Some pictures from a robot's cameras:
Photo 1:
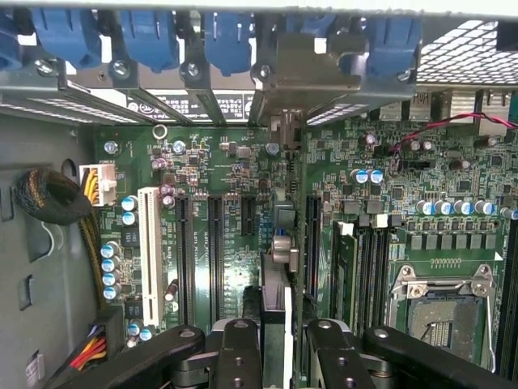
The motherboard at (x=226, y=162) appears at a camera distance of 201 millimetres.
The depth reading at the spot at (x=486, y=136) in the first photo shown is 180 millimetres.
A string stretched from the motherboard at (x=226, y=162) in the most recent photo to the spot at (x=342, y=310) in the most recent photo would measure 120 millimetres.
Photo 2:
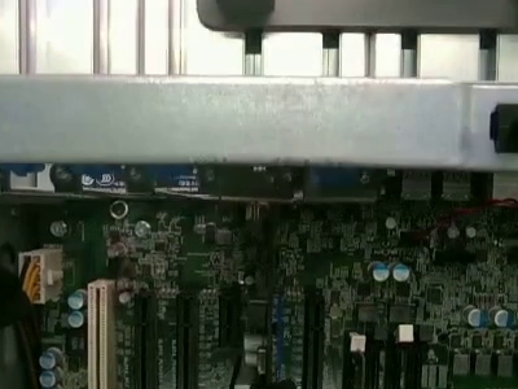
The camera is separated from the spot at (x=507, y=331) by 241 millimetres.
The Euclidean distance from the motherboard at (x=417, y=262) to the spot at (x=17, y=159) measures 195 millimetres.
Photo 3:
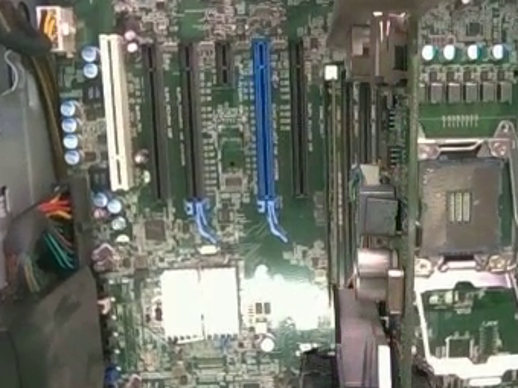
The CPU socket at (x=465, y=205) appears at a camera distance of 350 millimetres.
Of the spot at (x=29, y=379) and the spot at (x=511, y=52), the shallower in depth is the spot at (x=29, y=379).
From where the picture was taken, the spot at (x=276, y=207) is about 356 millimetres away.
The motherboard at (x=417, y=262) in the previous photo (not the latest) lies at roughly 244 millimetres from the camera.
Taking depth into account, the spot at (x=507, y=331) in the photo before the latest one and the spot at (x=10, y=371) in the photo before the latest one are 238 millimetres apart.
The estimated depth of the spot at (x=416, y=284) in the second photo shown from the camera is 244 millimetres.
